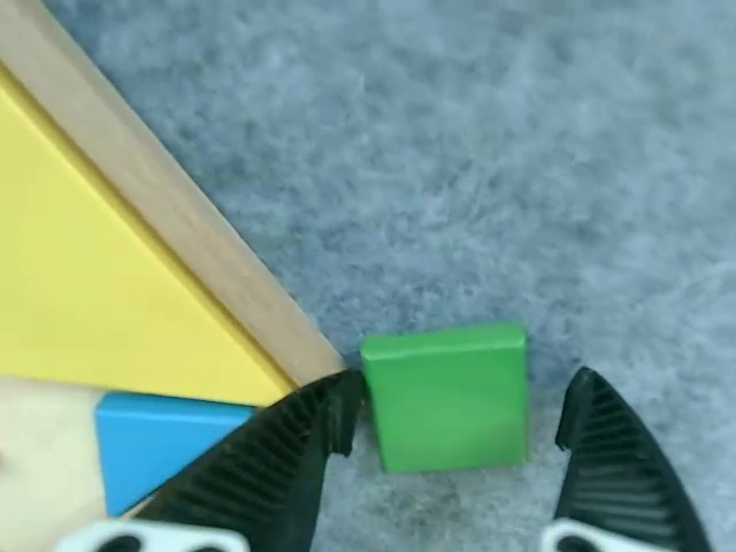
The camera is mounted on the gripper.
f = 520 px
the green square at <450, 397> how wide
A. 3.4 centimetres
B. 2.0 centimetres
A. 3.4 centimetres

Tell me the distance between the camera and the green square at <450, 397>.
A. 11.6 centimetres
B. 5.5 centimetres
A. 11.6 centimetres

